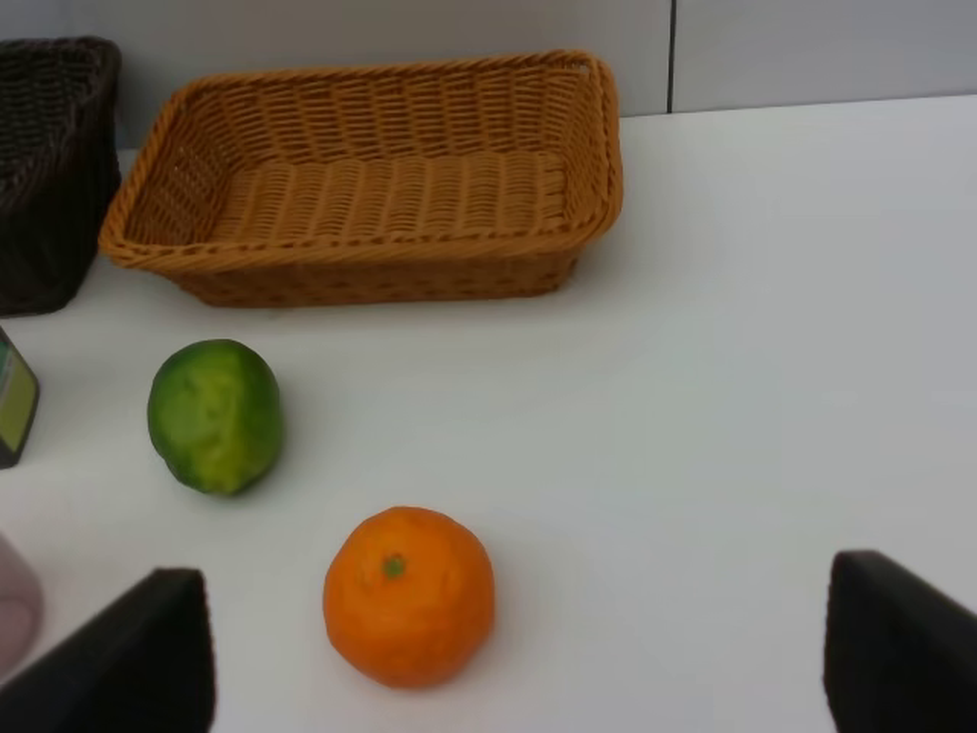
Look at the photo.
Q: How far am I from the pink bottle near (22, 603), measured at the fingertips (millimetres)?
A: 373 millimetres away.
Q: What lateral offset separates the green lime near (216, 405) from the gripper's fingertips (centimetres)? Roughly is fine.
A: Something like 12 centimetres left.
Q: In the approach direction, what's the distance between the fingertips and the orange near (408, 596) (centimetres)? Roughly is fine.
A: 20 centimetres forward.
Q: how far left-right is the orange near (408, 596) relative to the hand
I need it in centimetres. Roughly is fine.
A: That's 3 centimetres left.
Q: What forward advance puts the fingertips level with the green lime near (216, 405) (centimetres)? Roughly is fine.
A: The green lime near (216, 405) is 30 centimetres ahead.
